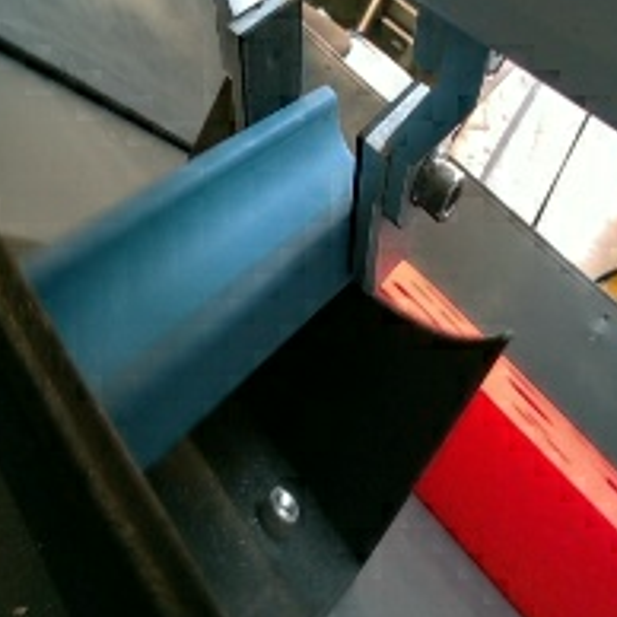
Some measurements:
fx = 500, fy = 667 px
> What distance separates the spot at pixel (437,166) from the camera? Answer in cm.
11cm.
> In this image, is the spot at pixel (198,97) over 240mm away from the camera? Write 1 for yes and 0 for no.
1
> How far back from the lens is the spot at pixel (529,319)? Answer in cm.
Roughly 53cm.
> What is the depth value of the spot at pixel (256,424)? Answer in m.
Estimated at 0.17m.
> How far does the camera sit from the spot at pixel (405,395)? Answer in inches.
6in or so.
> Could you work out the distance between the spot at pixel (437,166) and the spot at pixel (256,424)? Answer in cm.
My estimate is 9cm.
